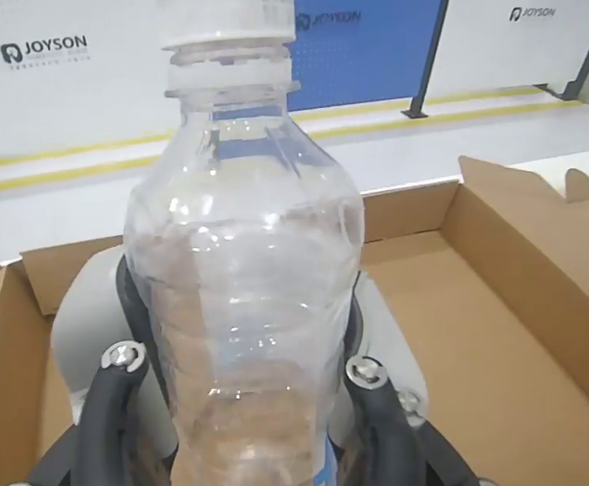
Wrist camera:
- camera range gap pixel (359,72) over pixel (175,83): 2429 mm
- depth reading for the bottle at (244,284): 90 mm
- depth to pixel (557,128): 2718 mm
